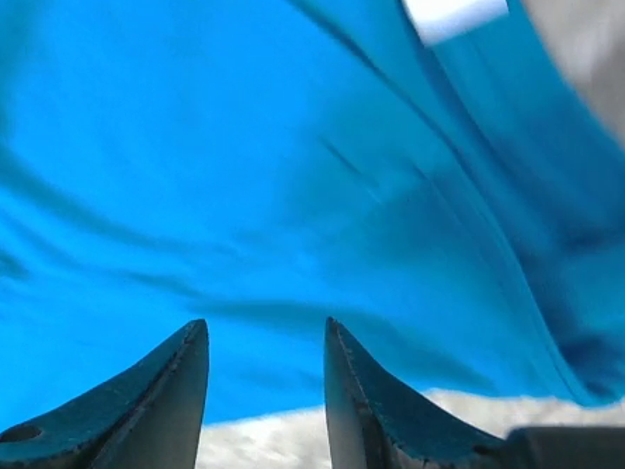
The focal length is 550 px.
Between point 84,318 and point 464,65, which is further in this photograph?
point 84,318

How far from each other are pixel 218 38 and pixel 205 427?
163 mm

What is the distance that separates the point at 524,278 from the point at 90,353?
0.622 feet

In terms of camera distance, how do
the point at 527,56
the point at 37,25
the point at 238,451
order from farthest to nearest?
the point at 238,451
the point at 37,25
the point at 527,56

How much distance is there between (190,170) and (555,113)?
117 millimetres

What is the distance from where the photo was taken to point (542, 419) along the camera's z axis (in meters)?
0.184

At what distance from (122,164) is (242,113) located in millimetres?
55

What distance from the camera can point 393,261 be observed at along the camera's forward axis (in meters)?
0.181

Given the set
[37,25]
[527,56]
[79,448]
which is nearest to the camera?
[79,448]

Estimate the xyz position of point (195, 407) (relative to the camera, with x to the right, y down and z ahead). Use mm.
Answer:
(-27, 41, 126)

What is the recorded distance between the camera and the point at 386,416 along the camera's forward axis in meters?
0.084

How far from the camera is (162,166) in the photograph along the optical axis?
0.653 ft

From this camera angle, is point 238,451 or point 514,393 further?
point 238,451

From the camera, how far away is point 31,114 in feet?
0.694

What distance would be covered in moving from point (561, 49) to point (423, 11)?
0.037 metres

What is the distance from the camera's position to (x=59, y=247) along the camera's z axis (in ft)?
0.760

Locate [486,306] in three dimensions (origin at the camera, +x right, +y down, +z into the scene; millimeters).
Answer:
(55, 23, 176)

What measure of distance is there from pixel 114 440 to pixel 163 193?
14.2 centimetres

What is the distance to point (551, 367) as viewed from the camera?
0.176 metres

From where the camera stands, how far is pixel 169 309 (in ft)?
0.729

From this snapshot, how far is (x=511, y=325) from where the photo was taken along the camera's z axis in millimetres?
175

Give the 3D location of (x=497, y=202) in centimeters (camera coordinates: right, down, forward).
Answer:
(5.4, -0.9, 16.4)

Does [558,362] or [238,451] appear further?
[238,451]
